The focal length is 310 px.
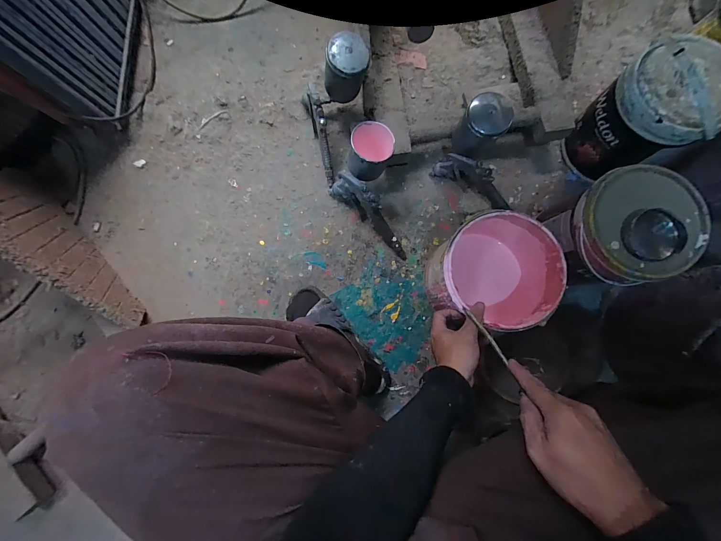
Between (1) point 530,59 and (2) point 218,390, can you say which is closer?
(2) point 218,390

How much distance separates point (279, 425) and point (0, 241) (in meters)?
0.573

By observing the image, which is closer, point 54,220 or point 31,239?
point 31,239

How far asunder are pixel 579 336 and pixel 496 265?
248mm

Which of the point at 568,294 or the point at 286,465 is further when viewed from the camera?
the point at 568,294

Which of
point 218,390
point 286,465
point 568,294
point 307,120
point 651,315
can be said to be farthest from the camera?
point 307,120

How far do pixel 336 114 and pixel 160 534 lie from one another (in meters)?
0.734

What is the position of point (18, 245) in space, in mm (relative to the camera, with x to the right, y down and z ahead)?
(-559, -41, 500)

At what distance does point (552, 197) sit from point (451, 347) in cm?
47.9

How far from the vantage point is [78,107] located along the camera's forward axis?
616 millimetres

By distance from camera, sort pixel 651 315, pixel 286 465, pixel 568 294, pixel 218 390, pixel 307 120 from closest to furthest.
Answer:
pixel 218 390
pixel 286 465
pixel 651 315
pixel 568 294
pixel 307 120

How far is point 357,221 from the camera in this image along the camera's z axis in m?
0.671

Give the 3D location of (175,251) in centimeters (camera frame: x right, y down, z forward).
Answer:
(-40.6, -4.1, 66.9)

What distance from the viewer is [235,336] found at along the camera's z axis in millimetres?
305

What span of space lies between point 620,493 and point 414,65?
81.6 cm

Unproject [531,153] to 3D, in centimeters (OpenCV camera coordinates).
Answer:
(38.6, -26.4, 69.2)

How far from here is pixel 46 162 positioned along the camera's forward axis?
700mm

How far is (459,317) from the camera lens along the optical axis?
1.575 feet

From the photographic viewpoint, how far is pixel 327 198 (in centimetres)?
67.9

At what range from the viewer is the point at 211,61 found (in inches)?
29.52

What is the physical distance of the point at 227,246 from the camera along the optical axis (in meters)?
0.669

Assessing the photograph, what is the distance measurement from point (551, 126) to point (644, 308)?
0.379 metres

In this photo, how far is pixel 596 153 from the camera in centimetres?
61.3
